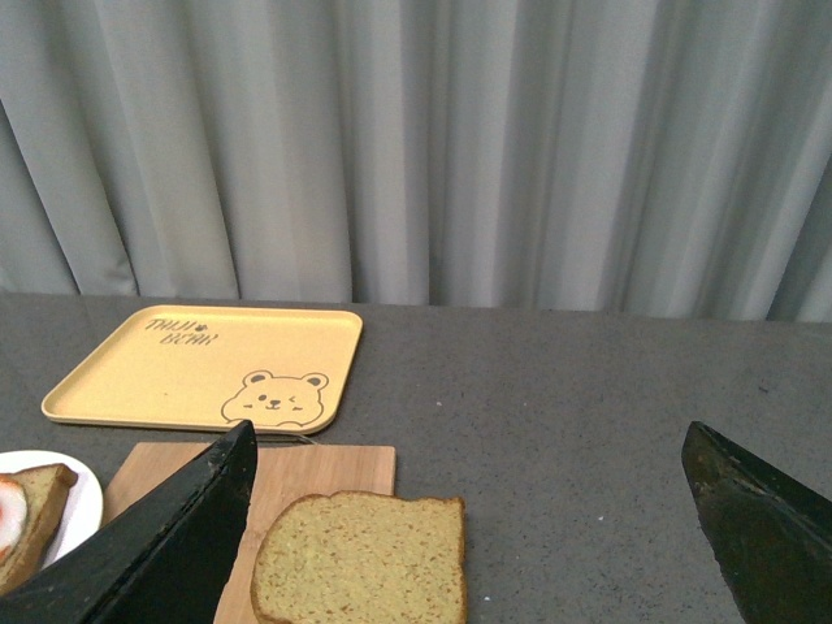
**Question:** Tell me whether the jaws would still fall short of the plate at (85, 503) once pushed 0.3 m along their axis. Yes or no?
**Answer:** No.

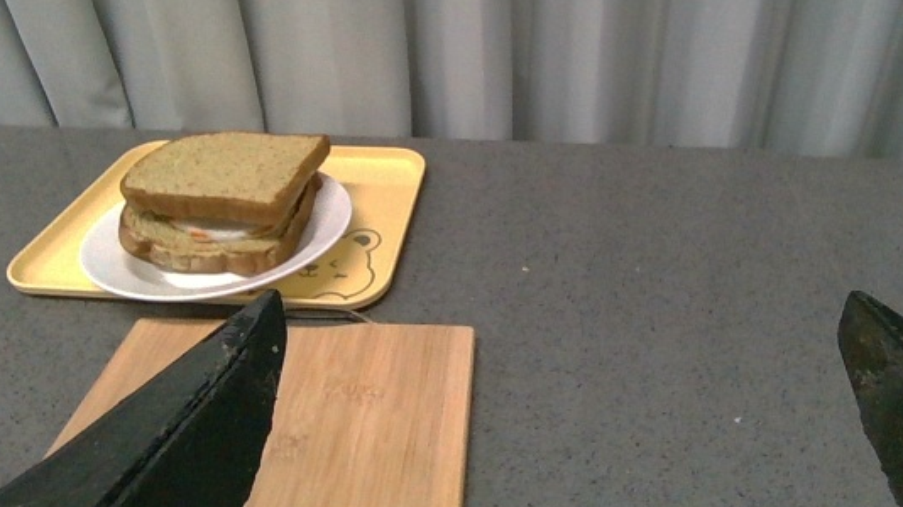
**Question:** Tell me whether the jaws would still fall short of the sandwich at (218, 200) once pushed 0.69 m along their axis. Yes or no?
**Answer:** No.

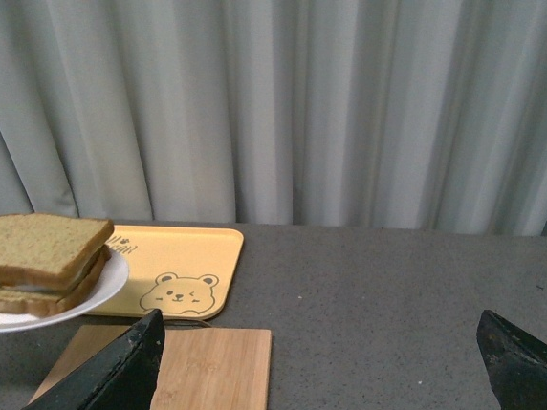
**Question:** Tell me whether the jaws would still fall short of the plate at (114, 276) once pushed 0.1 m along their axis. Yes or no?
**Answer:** Yes.

